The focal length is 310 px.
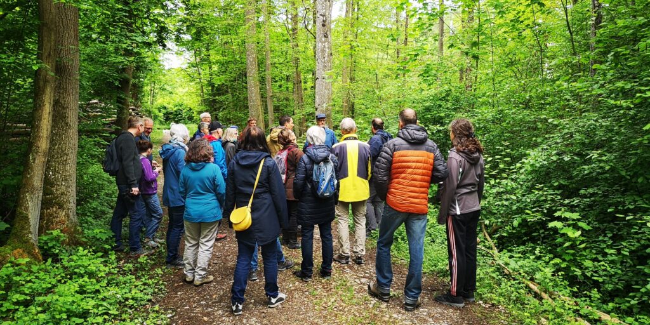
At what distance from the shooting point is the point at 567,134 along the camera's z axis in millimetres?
6031

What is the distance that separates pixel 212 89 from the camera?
19062mm

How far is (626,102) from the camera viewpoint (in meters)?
4.62

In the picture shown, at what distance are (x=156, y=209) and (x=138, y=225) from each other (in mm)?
369

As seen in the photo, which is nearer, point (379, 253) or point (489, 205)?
point (379, 253)

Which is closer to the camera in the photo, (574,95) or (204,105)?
(574,95)

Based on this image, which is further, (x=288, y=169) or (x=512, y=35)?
(x=512, y=35)

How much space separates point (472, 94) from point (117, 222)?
31.1ft

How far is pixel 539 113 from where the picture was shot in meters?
7.23

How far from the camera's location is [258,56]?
16922 millimetres

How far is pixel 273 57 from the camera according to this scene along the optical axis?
1659 centimetres

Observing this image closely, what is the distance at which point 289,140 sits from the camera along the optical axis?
189 inches

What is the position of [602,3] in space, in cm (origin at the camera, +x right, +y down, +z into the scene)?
(557, -320, 624)

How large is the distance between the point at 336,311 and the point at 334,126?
9.84 m

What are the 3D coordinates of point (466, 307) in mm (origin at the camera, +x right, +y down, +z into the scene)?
(1841, 1882, 4027)

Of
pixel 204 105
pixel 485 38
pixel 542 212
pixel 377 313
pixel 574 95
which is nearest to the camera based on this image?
pixel 377 313

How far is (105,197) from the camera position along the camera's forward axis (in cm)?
754

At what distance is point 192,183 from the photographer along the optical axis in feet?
13.9

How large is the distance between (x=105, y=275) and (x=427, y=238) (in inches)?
223

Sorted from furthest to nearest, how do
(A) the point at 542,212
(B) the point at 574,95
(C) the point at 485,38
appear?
1. (C) the point at 485,38
2. (B) the point at 574,95
3. (A) the point at 542,212

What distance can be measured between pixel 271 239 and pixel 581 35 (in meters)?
9.28

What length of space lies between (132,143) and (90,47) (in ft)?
11.1

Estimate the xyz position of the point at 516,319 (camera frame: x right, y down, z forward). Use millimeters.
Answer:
(2286, 1877, 3707)
